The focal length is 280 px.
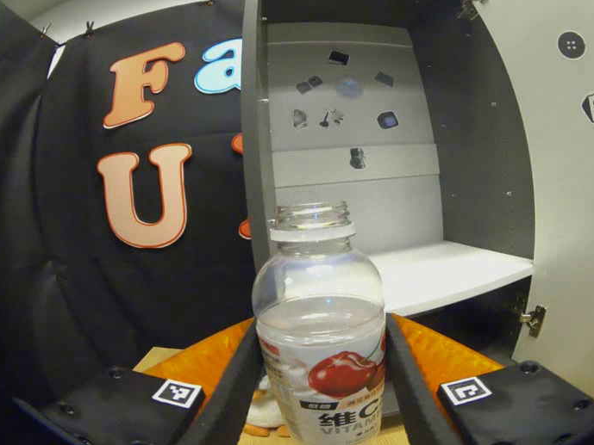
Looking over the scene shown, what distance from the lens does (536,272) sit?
260 millimetres

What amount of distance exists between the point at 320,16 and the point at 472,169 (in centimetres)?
52.1

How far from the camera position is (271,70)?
51.0 cm

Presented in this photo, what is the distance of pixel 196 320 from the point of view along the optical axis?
731mm

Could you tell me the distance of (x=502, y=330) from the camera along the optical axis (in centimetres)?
33.3

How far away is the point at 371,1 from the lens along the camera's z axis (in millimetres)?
386

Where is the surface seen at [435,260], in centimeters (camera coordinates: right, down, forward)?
(22.0, 7.4, 39.9)

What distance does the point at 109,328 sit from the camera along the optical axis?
0.712m

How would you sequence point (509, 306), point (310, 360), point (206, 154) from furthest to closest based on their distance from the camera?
point (206, 154) → point (509, 306) → point (310, 360)

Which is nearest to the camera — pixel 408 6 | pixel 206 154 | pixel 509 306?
pixel 509 306

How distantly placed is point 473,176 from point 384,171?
175 millimetres

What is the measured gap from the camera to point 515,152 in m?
0.292

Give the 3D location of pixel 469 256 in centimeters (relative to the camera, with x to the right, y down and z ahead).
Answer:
(27.8, 7.0, 38.5)

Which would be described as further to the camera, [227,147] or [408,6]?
[227,147]

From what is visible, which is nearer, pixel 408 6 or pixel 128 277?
pixel 408 6

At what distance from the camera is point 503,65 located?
0.839ft

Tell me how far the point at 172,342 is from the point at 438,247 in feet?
2.666

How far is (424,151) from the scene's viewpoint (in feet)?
1.677

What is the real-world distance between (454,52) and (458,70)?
45 mm

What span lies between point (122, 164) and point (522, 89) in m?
0.925

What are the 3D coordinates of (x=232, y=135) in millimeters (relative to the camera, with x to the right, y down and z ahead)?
(-177, -259, 687)

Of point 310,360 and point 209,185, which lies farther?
point 209,185

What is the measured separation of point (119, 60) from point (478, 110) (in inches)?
41.81
